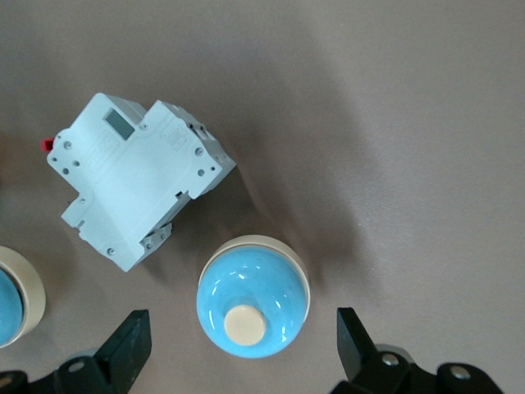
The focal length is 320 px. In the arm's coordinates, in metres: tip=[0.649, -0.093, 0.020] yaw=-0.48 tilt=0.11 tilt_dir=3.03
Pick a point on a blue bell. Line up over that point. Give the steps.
Blue bell: at (252, 297)
Spot straight below the gripper: (243, 313)
Gap right in the picture ≈ 0.007 m
Gap up in the picture ≈ 0.015 m
Picture right, in the arm's axes = (cos(yaw), sin(yaw)) = (cos(-0.48), sin(-0.48)) = (0.887, -0.462)
Picture up, in the arm's axes = (-sin(yaw), cos(yaw)) = (0.462, 0.887)
Move = gap right · picture right + gap up · picture up = 0.007 · (0.887, -0.462) + 0.015 · (0.462, 0.887) = (0.013, 0.010) m
Target = tip + move = (0.649, -0.093) + (0.013, 0.010) = (0.662, -0.083) m
Distance to move = √(0.013² + 0.010²) = 0.016 m
Lined up already (within 0.02 m)? 0.016 < 0.02, so yes
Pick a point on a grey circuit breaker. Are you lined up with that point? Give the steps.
Grey circuit breaker: at (136, 185)
Spot straight below the gripper: (243, 313)
Gap right in the picture ≈ -0.047 m
Gap up in the picture ≈ 0.068 m
Picture right, in the arm's axes = (cos(yaw), sin(yaw)) = (cos(-0.48), sin(-0.48)) = (0.887, -0.462)
Picture up, in the arm's axes = (-sin(yaw), cos(yaw)) = (0.462, 0.887)
Move = gap right · picture right + gap up · picture up = -0.047 · (0.887, -0.462) + 0.068 · (0.462, 0.887) = (-0.010, 0.082) m
Target = tip + move = (0.649, -0.093) + (-0.010, 0.082) = (0.639, -0.011) m
Distance to move = √((-0.010)² + 0.082²) = 0.083 m
Lined up (within 0.02 m)? 0.083 ≥ 0.02, so no
